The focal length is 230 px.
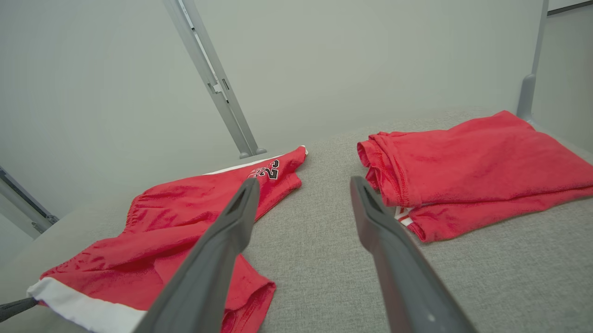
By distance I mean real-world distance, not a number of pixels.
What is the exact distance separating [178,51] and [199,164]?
1.329 feet

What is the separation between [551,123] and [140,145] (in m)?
1.474

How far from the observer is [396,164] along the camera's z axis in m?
0.256

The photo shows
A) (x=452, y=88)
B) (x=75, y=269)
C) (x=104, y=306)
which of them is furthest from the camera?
(x=452, y=88)

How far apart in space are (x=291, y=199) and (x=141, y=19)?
72.6 centimetres

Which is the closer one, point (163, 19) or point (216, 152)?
point (163, 19)

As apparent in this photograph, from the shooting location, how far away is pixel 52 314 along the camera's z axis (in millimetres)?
271

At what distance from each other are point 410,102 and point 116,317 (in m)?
0.859

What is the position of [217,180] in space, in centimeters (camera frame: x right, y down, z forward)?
(-14.3, 2.7, 41.1)

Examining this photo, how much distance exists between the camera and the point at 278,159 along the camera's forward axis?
0.380 m

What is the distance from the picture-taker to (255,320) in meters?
0.202

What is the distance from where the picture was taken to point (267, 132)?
0.824 meters

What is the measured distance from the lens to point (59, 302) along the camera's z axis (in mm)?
245

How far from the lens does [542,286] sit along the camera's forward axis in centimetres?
16.1

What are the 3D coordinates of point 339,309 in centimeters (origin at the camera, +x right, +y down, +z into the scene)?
(3.7, 12.3, 19.3)

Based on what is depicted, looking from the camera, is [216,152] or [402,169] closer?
[402,169]

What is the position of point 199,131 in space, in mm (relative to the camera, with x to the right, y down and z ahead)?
(-351, -124, 826)

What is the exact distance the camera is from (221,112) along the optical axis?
0.787 metres

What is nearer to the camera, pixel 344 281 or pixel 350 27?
pixel 344 281

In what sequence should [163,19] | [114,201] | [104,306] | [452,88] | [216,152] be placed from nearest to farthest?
[104,306]
[114,201]
[163,19]
[452,88]
[216,152]

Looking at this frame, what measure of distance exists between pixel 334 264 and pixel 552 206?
21.6 centimetres

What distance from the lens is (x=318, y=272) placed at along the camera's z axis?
0.224m

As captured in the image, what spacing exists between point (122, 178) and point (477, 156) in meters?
1.157
